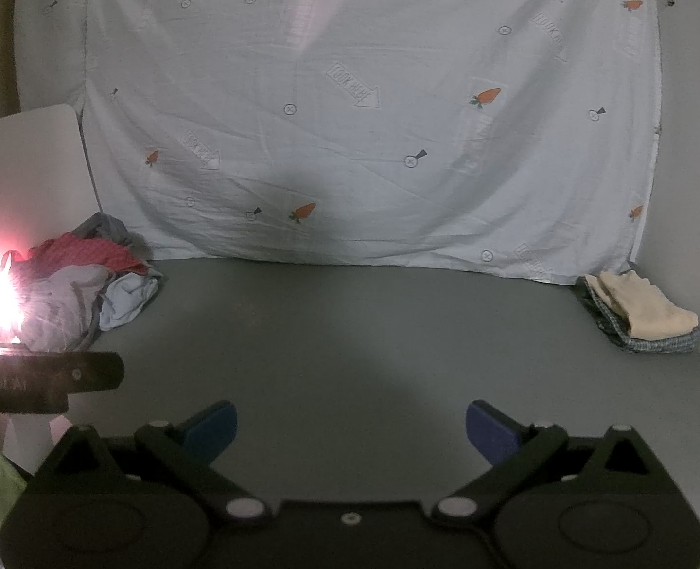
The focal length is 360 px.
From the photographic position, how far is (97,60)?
2.296 feet

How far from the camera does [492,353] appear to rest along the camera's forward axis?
58.2 centimetres

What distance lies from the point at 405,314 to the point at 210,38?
2.585 ft

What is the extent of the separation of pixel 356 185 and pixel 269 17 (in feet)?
1.507

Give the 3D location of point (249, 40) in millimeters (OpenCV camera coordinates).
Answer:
(-230, -564, 667)

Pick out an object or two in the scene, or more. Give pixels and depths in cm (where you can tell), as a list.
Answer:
- dark bar (41,381)
- pale sheet (371,123): 70.3 cm

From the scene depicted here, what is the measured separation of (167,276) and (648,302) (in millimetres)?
1139

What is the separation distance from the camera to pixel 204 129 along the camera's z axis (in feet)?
2.492

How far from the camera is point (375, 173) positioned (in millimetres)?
743

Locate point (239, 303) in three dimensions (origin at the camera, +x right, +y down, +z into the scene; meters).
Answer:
(-0.233, 0.038, 0.738)

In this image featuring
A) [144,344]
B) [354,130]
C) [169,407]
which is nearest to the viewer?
[169,407]

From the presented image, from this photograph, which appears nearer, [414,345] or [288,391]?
[288,391]

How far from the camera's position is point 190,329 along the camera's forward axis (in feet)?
2.124

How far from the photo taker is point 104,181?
856 millimetres

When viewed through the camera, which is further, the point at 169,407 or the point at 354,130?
the point at 354,130

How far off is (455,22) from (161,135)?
0.744m

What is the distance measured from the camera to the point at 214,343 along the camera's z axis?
2.004 feet

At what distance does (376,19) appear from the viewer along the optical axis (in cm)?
61.6
